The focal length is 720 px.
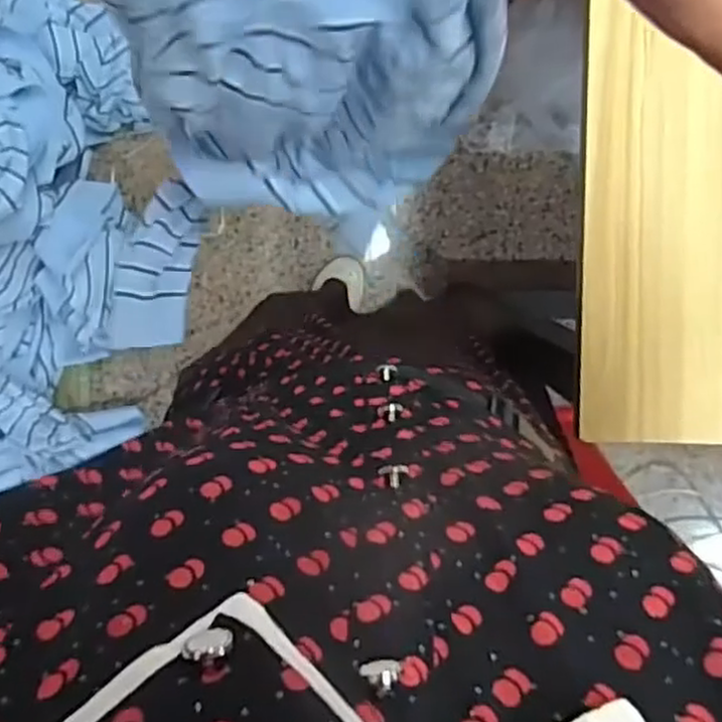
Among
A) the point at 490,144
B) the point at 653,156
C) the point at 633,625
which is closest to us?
the point at 633,625

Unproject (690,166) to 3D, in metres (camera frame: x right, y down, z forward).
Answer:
(0.262, -0.160, 0.576)

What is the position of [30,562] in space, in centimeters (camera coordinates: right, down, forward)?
(-11.5, 6.7, 25.5)

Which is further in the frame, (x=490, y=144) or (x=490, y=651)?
(x=490, y=144)

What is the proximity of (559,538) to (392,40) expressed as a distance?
32.1 cm

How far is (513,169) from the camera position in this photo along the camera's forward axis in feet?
4.226

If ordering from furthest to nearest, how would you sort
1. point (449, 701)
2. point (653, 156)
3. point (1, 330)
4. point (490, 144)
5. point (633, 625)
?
point (490, 144)
point (1, 330)
point (653, 156)
point (633, 625)
point (449, 701)

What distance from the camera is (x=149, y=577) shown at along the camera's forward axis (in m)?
0.223

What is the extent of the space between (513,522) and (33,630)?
0.510ft

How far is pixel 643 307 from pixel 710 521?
100.3 cm

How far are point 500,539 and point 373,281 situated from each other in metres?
1.073

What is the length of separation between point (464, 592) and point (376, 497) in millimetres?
46

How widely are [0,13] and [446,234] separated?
2.839ft

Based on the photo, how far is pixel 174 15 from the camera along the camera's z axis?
41.4 centimetres

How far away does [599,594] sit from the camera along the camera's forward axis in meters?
0.241

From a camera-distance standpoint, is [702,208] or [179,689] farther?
[702,208]

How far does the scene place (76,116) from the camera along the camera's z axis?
3.736ft

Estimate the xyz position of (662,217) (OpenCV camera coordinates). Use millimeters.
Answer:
(241, -121, 586)

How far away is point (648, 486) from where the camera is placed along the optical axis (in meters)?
1.448

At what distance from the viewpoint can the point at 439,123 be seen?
0.586 m

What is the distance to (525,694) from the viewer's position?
8.39 inches

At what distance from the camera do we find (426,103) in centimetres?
50.1

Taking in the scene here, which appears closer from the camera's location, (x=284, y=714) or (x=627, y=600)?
(x=284, y=714)
